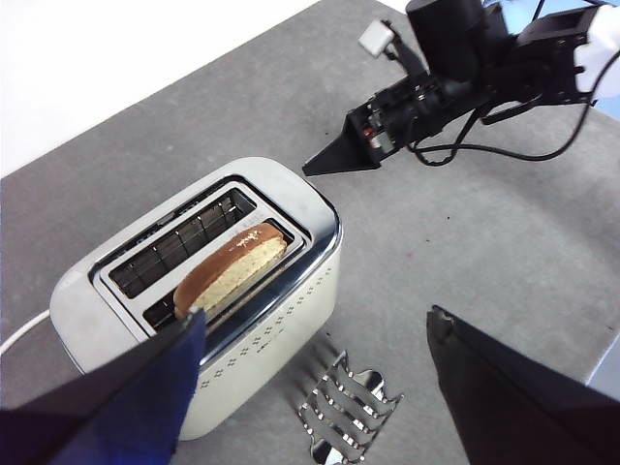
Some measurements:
Q: Shifting the gripper to the camera's right: is that moving closer to the dark brown crust?
1) no
2) yes
A: 1)
Q: In the picture, is moving to the dark brown crust from the centre a move towards or away from the left edge?
1) towards
2) away from
A: 1)
